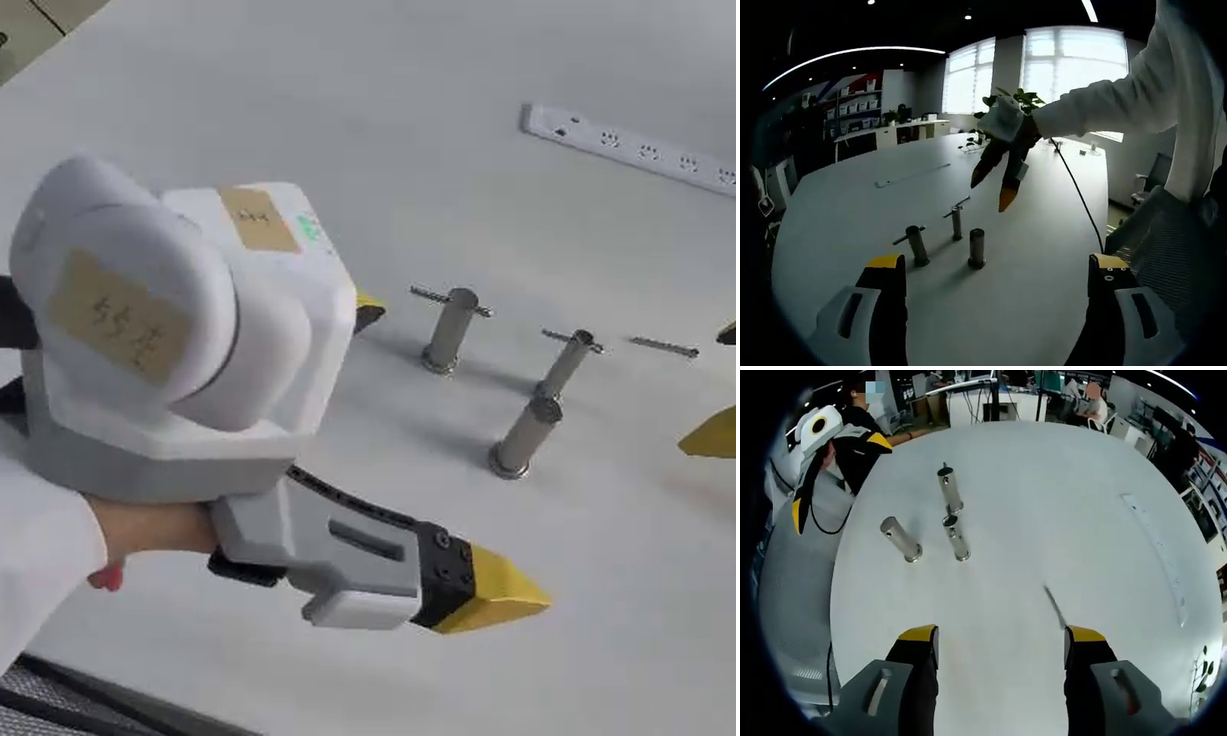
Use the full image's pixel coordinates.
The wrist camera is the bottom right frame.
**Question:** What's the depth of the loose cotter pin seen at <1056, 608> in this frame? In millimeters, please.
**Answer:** 153 mm.

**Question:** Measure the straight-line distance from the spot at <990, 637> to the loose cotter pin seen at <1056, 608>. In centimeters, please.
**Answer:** 7.3 cm.

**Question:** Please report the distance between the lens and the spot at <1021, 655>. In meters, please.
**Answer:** 0.133 m.

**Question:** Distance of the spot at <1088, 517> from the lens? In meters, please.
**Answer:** 0.208 m.

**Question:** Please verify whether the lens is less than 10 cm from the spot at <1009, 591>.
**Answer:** No.

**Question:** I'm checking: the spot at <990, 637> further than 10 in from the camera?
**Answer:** No.

